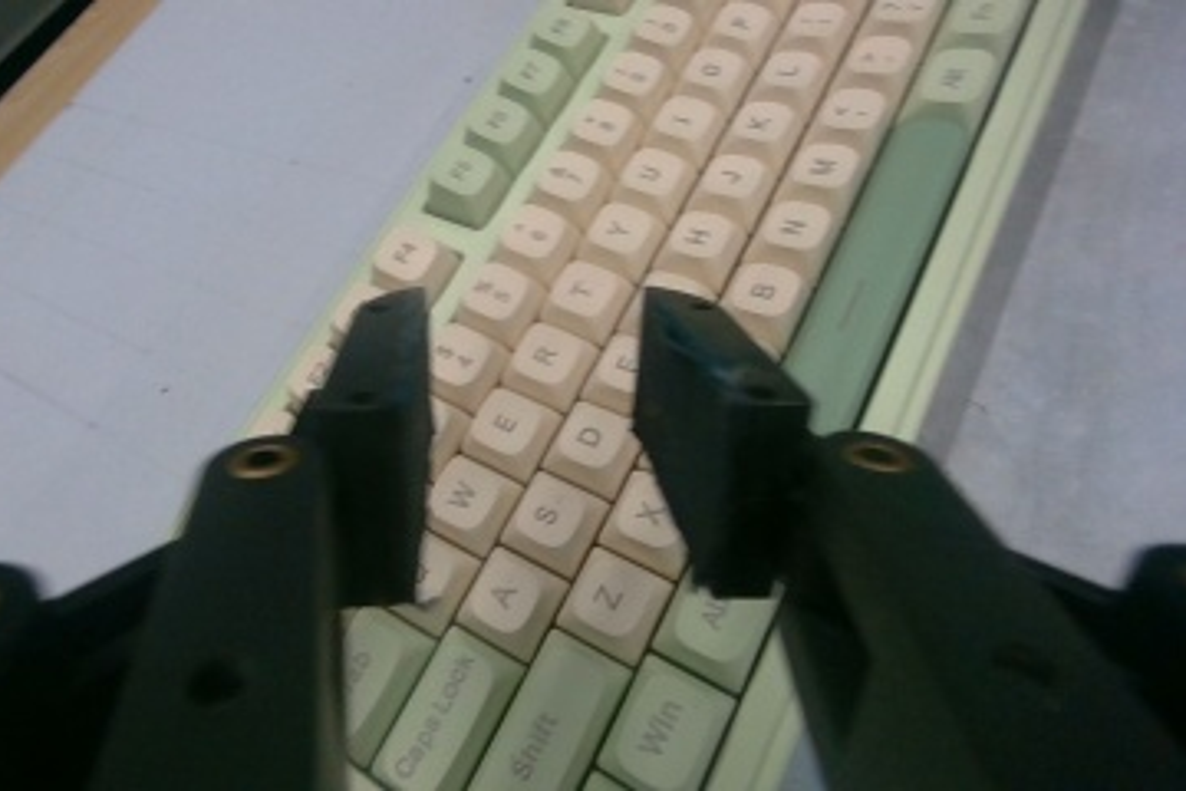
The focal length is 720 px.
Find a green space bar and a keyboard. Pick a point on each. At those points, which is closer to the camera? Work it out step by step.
Green space bar: pixel (838, 347), depth ≈ 14.9 cm
Keyboard: pixel (756, 156), depth ≈ 17.8 cm
Depths: 14.9 < 17.8
Closer to the camera: green space bar
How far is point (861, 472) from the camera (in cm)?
7.5
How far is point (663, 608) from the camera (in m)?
0.140
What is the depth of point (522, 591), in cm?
14.3
